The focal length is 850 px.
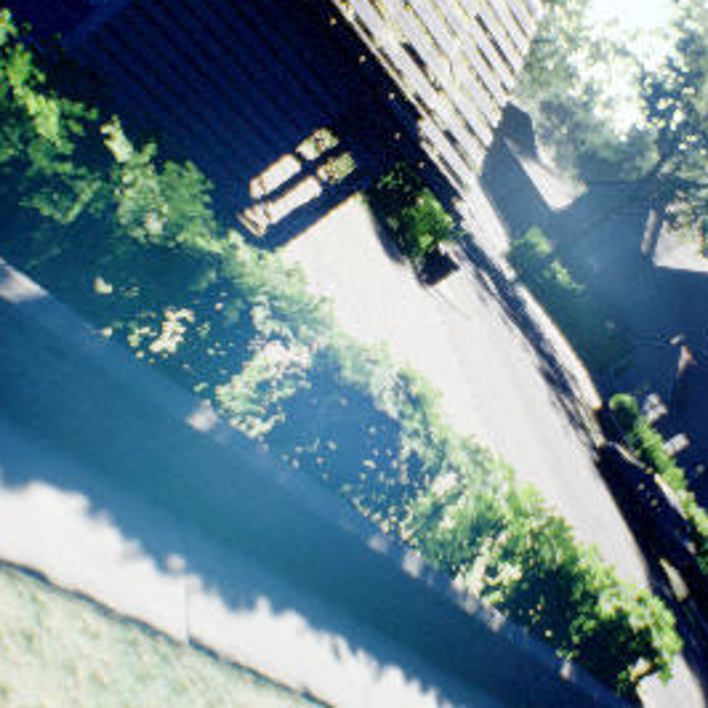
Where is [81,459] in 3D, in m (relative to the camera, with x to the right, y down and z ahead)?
(-1.99, 0.76, 6.80)

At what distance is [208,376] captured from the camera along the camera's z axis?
7.58 m

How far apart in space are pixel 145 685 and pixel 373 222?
16881 millimetres

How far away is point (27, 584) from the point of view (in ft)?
18.7

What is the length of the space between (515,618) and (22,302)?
24.6 ft

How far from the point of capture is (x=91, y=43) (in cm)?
798

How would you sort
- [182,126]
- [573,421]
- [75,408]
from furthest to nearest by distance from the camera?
[573,421] > [182,126] > [75,408]

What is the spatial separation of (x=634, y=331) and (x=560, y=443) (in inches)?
1318

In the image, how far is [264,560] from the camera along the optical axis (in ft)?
26.4

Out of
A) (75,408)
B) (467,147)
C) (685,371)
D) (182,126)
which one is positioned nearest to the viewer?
(75,408)

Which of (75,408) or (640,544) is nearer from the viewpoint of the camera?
(75,408)

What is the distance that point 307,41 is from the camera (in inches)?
324

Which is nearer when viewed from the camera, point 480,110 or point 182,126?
point 182,126

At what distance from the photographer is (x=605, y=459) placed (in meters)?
29.7

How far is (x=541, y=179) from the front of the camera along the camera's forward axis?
214 ft

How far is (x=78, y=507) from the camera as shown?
6.48 metres

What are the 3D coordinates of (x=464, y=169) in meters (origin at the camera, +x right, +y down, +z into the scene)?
(1.32, -2.16, 9.65)

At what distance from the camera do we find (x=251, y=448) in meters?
7.44

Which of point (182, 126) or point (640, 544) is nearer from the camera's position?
point (182, 126)

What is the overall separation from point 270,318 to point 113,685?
2.90 m

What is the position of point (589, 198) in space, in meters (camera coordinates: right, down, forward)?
(17.42, -11.51, 59.93)

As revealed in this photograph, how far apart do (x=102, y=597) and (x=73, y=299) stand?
3090 mm

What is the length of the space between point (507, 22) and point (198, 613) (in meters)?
7.73
